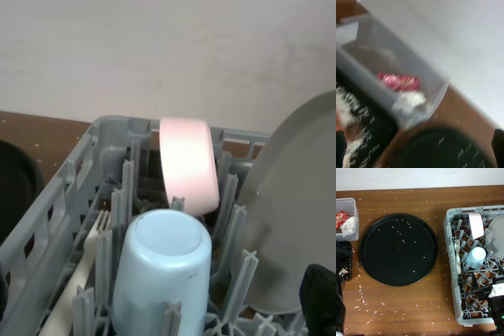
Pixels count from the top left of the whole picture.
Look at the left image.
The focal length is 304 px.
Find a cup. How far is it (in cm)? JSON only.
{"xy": [162, 272], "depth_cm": 18.3}
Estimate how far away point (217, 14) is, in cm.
51.2
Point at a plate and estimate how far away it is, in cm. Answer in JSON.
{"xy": [329, 197], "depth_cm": 23.6}
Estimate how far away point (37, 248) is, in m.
0.23
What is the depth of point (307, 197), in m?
0.26
